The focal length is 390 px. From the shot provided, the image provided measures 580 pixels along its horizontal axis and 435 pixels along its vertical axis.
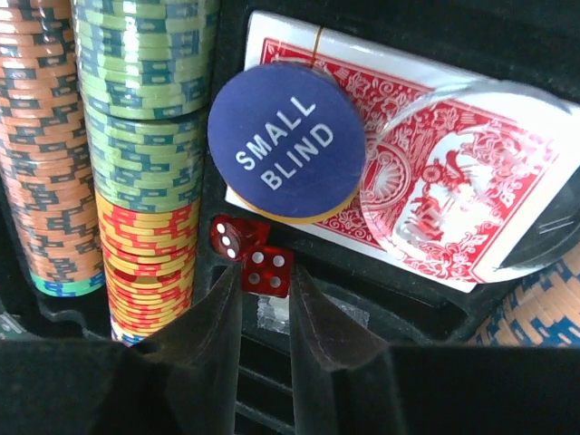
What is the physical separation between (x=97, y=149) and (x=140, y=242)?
0.037m

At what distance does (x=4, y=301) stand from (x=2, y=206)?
0.060 meters

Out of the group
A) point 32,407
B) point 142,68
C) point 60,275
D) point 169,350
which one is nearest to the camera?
point 32,407

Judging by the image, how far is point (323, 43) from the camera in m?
0.102

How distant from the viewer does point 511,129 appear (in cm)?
9.6

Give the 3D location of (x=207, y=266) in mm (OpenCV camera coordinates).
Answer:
(-36, 21, 168)

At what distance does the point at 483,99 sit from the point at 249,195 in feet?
0.230

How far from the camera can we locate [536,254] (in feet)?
0.366

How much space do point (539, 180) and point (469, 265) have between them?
32 millimetres

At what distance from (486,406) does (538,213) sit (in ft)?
0.303

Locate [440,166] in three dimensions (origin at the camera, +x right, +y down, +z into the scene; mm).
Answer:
(40, -14, 107)

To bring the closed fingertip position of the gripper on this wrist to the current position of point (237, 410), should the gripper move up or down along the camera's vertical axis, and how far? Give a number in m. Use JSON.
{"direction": "down", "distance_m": 0.080}

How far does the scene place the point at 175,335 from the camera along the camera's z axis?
0.079 metres

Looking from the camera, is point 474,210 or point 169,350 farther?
point 474,210

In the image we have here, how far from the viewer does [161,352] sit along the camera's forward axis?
0.221 ft

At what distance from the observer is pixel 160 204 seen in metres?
0.131

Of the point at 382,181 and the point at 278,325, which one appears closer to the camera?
the point at 382,181

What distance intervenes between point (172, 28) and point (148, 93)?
0.018 m

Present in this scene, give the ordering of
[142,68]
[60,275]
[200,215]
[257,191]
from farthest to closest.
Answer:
[60,275] > [200,215] > [257,191] > [142,68]

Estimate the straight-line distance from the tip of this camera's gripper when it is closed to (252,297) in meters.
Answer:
0.051

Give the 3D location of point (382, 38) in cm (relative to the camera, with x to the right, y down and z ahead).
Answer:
(2.3, -4.4, 9.8)

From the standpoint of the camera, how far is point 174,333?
0.262 feet

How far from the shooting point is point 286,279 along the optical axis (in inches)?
5.47

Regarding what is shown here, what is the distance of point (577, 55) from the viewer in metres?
0.075

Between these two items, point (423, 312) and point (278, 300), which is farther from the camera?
point (278, 300)

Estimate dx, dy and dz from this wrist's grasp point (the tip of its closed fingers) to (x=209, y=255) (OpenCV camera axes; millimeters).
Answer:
(-24, -5, 15)

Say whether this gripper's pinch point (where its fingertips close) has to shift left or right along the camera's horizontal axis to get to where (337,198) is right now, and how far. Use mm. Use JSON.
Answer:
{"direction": "right", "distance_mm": 23}
